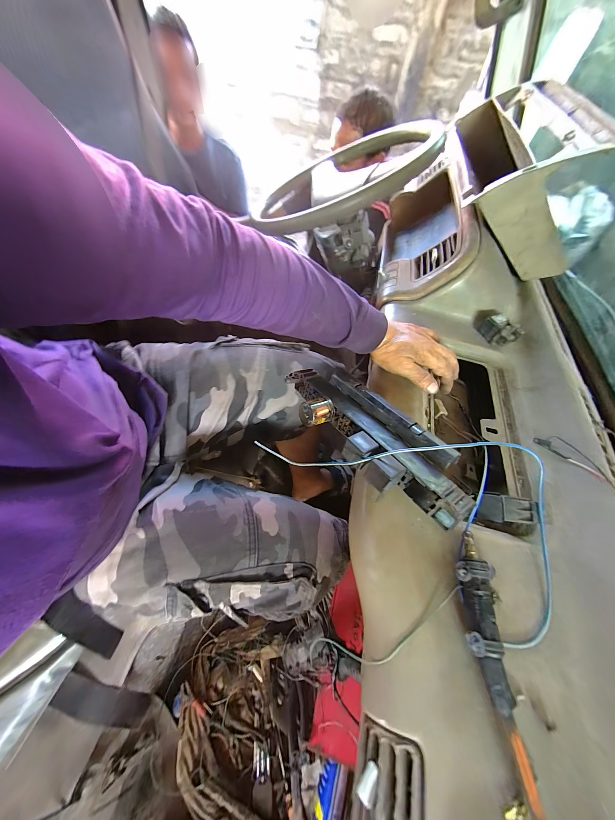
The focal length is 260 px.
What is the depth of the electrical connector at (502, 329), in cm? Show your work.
Edges: (483, 317), (515, 341)
Physical span ≈ 6.8 cm
Apparent span = sqrt((515 - 483)^2 + (341 - 317)^2) = 40 px
Distance = focal length * physical span / apparent span = 260 * 6.8 / 40 = 44.2 cm
